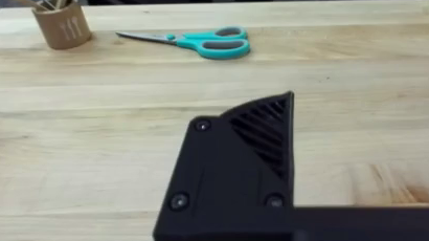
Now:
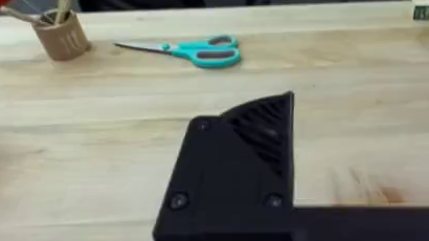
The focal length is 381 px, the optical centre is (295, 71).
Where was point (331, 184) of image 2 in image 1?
[349, 181]
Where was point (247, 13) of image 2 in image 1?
[258, 8]
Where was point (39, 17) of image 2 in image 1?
[40, 2]
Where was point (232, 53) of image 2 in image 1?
[241, 44]
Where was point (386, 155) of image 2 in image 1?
[411, 150]
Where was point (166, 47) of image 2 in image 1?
[171, 38]
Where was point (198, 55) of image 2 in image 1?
[204, 45]
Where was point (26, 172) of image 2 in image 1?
[8, 158]
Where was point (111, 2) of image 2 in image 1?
hidden
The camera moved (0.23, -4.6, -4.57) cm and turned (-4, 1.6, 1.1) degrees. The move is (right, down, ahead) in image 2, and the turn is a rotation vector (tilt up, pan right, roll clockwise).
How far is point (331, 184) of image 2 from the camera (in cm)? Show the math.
Match in image 1: (349, 181)
Lens distortion: small
With the camera's turn undone = (349, 181) rotated by (4, -1.6, -1.1) degrees = (339, 151)
Shift in y = 151 − 184 = -33 px
Pixels from centre = 151 − 71 = 80 px
Depth = (focal length × move down − pixels from centre × move ahead) / shift = (381 × (-4.6) − 80 × (-4.57)) / (-33) = (-1752.6 − (-365.6)) / (-33) = -1387 / (-33) = 42.0 cm
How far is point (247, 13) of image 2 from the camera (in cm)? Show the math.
Match in image 1: (258, 8)
Lens distortion: small
With the camera's turn undone = (258, 8) rotated by (4, -1.6, -1.1) degrees = (245, -19)
Shift in y = -19 − 13 = -32 px
Pixels from centre = -19 − 71 = -90 px
Depth = (focal length × move down − pixels from centre × move ahead) / shift = (381 × (-4.6) − (-90) × (-4.57)) / (-32) = (-1752.6 − 411.3) / (-32) = -2163.9 / (-32) = 67.6 cm
